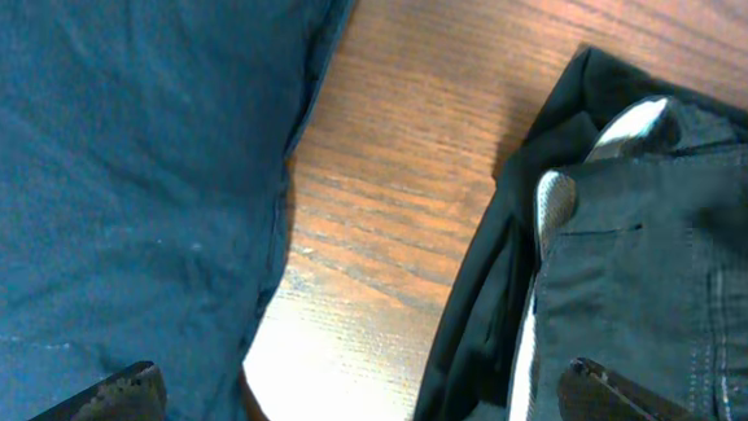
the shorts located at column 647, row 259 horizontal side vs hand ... right
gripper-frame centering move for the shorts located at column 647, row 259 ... 17cm right, 5cm down
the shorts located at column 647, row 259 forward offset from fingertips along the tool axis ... 15cm
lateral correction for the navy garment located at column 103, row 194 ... left
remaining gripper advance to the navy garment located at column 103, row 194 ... 9cm
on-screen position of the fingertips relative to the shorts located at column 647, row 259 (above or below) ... below
